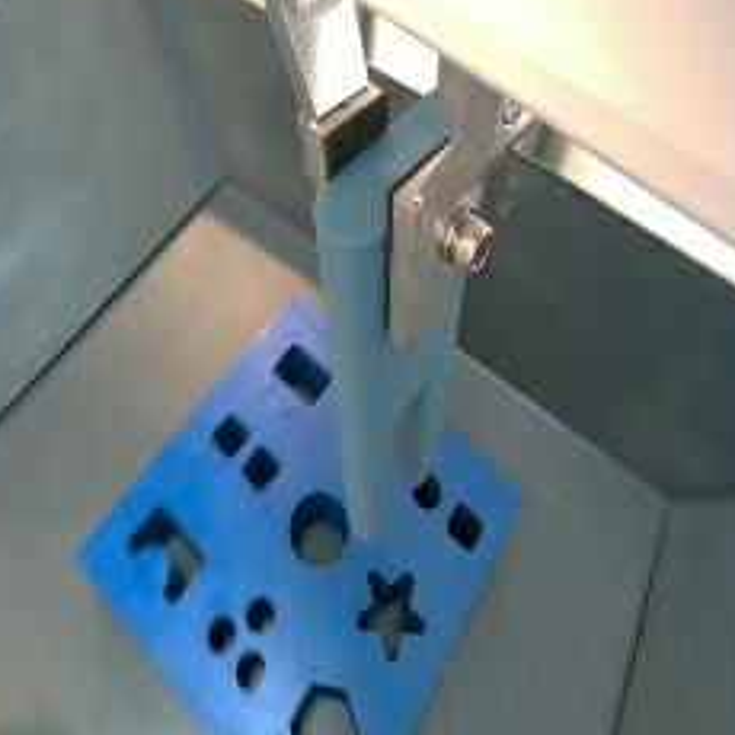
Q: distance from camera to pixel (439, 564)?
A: The z-distance from the camera to pixel (439, 564) is 34.9 cm.
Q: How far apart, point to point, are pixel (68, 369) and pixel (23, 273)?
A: Measured point to point, pixel (68, 369) and pixel (23, 273) are 7.3 cm apart.
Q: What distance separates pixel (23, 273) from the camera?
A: By my estimate, pixel (23, 273) is 43.4 cm from the camera.
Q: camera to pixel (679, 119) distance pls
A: Along the camera's viewing axis, pixel (679, 119) is 6.4 cm out.
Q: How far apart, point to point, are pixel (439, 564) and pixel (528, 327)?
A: The real-world distance between pixel (439, 564) and pixel (528, 327) is approximately 18.2 cm.
